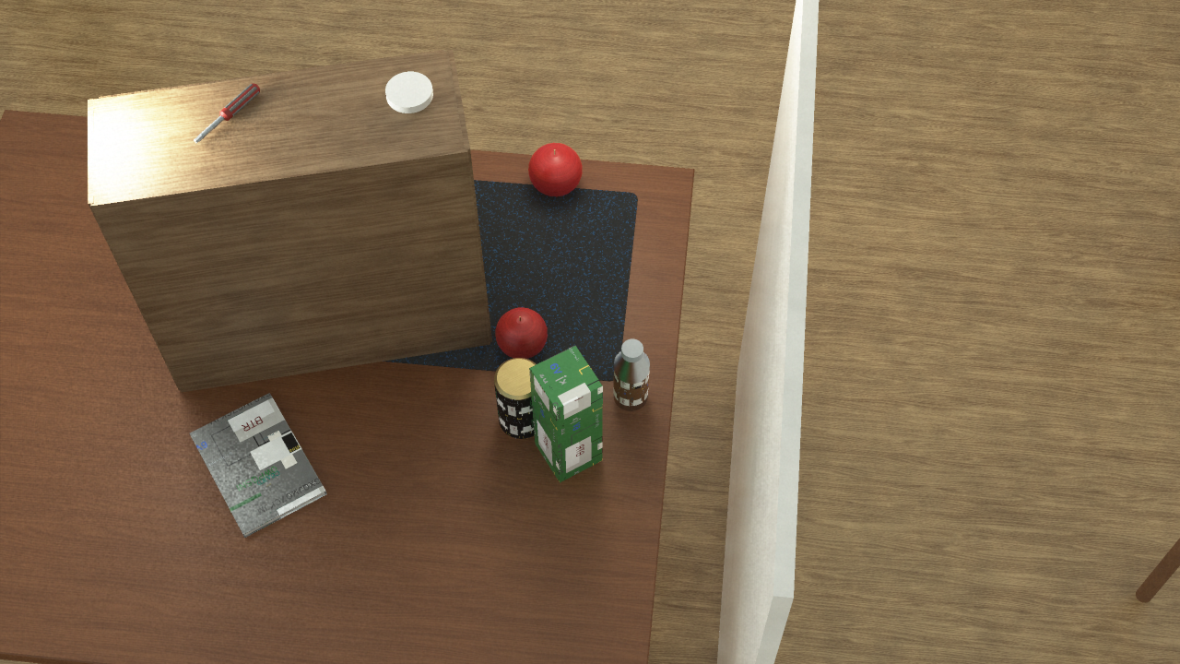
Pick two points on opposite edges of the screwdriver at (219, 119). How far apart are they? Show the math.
True span ≈ 10.6 cm
Endpoints: (195, 141), (257, 86)
Apparent span = √((257 - 195)² + (141 - 86)²) = 83 px
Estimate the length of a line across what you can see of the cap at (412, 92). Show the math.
True span ≈ 5.8 cm
Endpoints: (385, 92), (432, 92)
Apparent span = 432 - 385 = 47 px
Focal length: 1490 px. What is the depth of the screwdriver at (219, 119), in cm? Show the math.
Depth = focal length × true span / apparent span = 1490 × 10.6 / 83 = 190.3 cm
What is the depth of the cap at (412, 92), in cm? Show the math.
Depth = focal length × true span / apparent span = 1490 × 5.8 / 47 = 183.9 cm
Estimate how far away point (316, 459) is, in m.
2.09
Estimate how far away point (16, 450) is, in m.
2.10
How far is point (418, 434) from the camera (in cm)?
211.0
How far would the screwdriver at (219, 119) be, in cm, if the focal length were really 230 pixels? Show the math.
Depth = focal length × true span / apparent span = 230 × 10.6 / 83 = 29.4 cm
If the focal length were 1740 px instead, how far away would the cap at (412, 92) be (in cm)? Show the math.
Depth = focal length × true span / apparent span = 1740 × 5.8 / 47 = 214.7 cm
